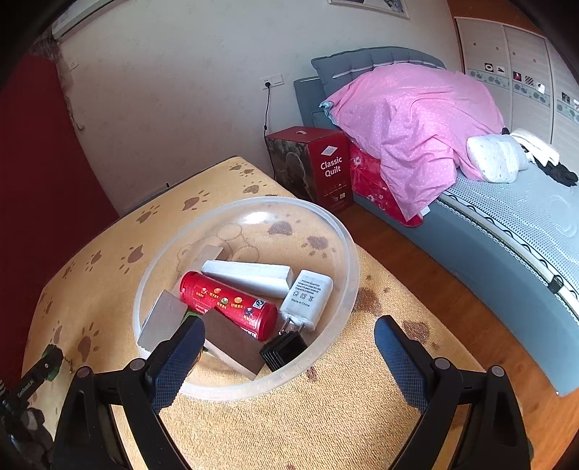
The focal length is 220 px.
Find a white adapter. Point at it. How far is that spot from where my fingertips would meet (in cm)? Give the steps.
Where the fingertips would meet: at (292, 316), depth ≈ 12.9 cm
White adapter: at (308, 296), depth ≈ 17.0 cm
Ahead = object depth − fingertip depth = 17.0 − 12.9 = 4.1 cm
Right of the fingertips ≈ 1.2 cm
Down from the fingertips ≈ -0.5 cm
Total distance = √(ahead² + right² + down²) = √(4.1² + 1.2² + (-0.5)²) = 4.3 cm
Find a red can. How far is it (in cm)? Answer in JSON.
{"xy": [202, 293], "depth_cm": 17.6}
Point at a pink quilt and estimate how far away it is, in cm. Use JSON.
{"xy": [413, 116], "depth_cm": 71.7}
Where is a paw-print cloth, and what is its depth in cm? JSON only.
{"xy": [342, 415], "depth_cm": 12.1}
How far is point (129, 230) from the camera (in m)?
0.381
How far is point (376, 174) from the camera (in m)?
1.112
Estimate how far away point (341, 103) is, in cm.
114.7
